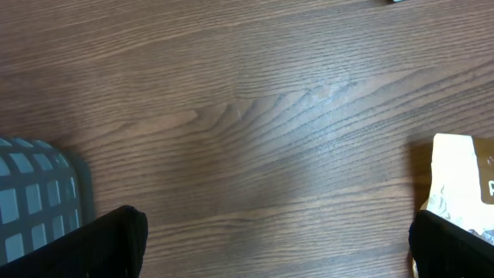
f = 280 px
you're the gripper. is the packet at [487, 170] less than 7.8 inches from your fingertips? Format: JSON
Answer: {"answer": false}
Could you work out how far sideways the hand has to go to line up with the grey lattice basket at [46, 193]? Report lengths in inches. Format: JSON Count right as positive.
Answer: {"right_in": -7.6}
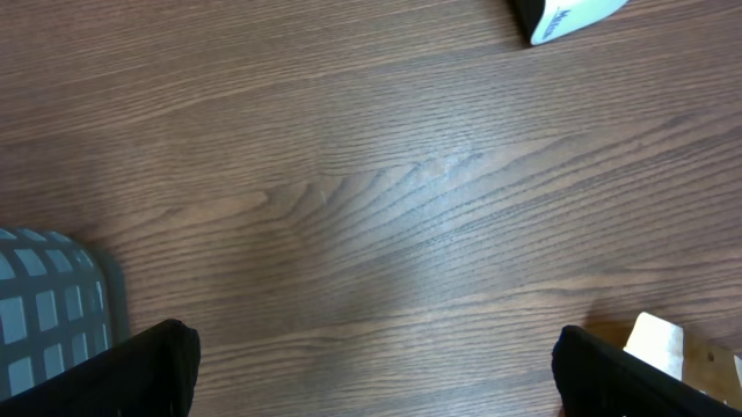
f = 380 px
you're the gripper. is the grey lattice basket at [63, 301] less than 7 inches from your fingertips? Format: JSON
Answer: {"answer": false}
